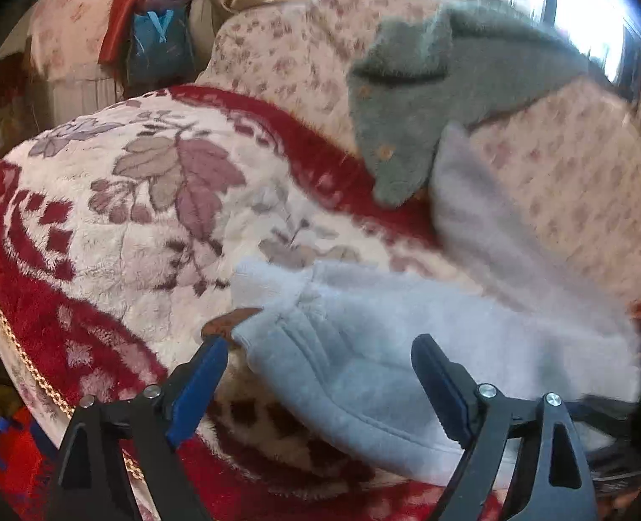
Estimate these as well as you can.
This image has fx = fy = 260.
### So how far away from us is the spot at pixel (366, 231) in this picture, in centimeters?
36.8 centimeters

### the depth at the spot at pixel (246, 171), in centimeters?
29.3 centimeters

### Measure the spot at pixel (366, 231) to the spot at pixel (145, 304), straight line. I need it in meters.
0.297 meters

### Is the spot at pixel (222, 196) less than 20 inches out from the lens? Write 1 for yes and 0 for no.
1

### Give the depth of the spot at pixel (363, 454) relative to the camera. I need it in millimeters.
109 millimeters

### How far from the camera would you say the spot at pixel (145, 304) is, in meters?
0.171 meters

